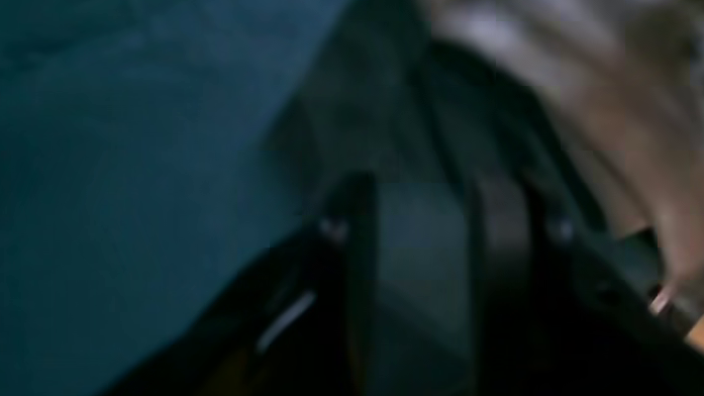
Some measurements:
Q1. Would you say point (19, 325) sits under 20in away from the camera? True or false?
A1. true

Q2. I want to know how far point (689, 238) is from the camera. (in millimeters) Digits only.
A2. 174

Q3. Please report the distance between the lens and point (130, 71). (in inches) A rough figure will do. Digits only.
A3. 9

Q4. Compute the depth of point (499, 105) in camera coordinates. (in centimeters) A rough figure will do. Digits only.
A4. 20

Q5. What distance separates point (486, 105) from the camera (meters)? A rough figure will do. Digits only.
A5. 0.20

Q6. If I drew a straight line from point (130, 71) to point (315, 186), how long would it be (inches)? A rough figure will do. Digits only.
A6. 3

